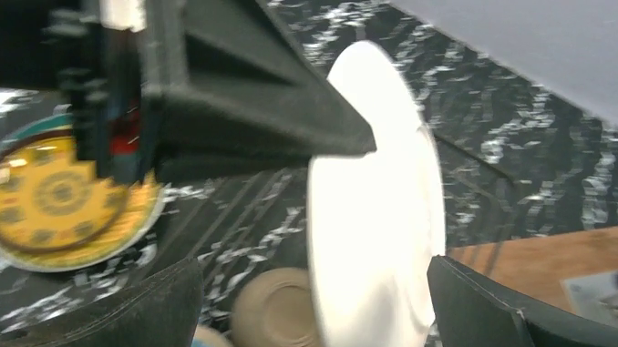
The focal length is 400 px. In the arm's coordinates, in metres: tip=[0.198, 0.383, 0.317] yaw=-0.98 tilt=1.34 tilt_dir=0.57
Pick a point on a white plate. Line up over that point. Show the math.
White plate: at (375, 198)
Where the gripper would land: (316, 264)
Gap right in the picture: about 0.024 m
Gap up in the picture: about 0.027 m
Picture right, in the arm's axes = (cos(yaw), sin(yaw)) = (cos(-0.98), sin(-0.98)) = (0.557, -0.830)
Picture up, in the arm's axes = (-sin(yaw), cos(yaw)) = (0.830, 0.557)
Move = gap right * picture right + gap up * picture up = 0.024 * (0.557, -0.830) + 0.027 * (0.830, 0.557) = (0.036, -0.005) m
New position = tip + move = (0.198, 0.383) + (0.036, -0.005) = (0.234, 0.378) m
Distance to move = sqrt(0.036^2 + (-0.005)^2) = 0.036 m
Lined up to begin with (within 0.02 m)? 0.036 >= 0.02, so no
